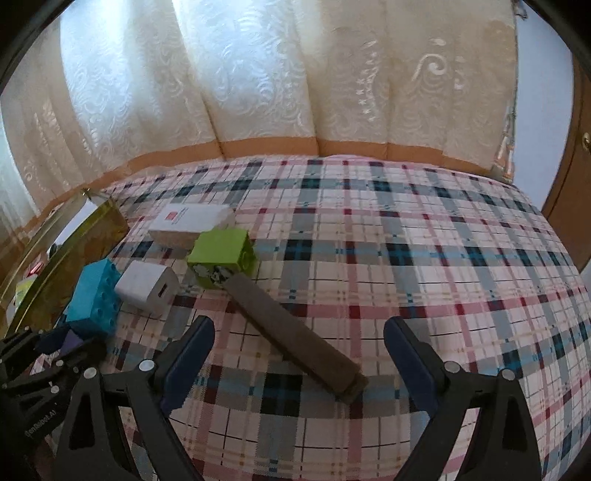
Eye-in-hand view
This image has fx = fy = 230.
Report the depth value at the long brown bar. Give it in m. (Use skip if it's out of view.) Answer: about 0.111m
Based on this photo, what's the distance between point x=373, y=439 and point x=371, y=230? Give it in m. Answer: about 0.164m
